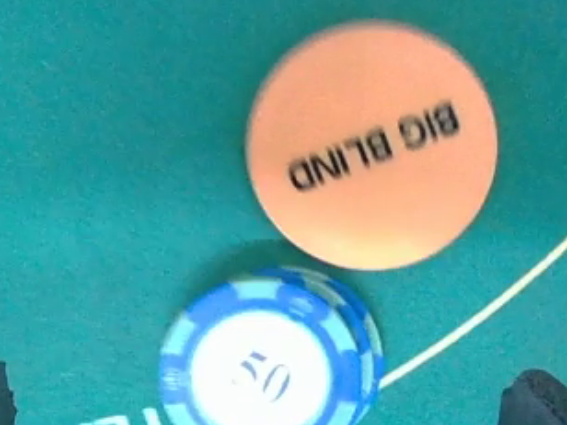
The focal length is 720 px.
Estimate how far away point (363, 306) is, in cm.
14.8
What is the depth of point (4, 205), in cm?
15.1
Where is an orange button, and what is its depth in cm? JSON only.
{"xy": [372, 131], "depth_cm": 14.3}
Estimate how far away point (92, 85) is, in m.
0.147
